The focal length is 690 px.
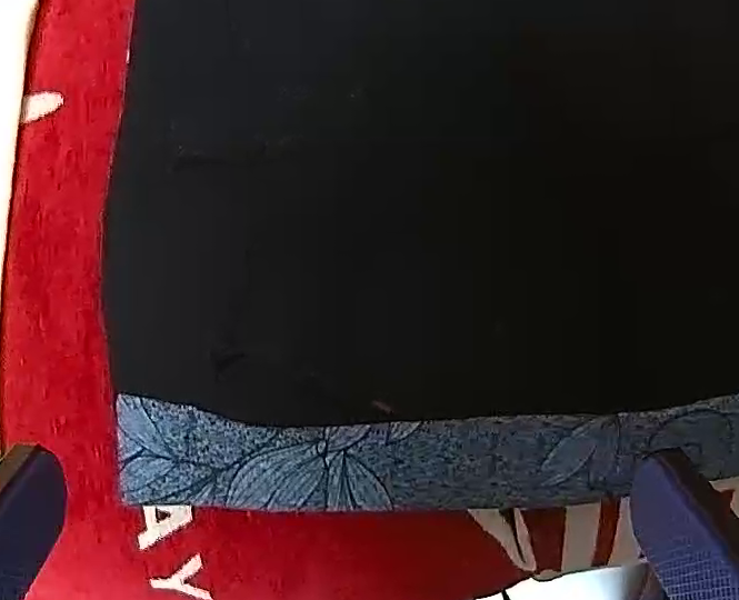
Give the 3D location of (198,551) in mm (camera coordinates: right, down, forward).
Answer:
(-88, 132, 334)

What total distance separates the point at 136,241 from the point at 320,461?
0.137m

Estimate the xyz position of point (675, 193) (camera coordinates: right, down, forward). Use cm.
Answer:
(15.4, -5.1, 31.8)

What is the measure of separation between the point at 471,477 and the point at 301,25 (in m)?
0.248

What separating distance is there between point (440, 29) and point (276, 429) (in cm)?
22.3

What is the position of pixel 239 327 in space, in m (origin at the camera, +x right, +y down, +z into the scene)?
(-0.059, 0.013, 0.310)

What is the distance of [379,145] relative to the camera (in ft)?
1.081

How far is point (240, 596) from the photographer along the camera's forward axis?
0.343 m

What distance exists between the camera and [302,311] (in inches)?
12.28

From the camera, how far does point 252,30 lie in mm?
347

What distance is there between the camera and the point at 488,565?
0.335m

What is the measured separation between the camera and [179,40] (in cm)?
34.3

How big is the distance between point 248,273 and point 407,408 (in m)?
0.096

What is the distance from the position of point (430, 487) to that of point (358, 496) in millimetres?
33

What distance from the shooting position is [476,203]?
321 mm

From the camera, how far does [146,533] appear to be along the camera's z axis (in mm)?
332

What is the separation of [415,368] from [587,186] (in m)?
0.122

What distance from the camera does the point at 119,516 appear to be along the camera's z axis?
0.329 metres
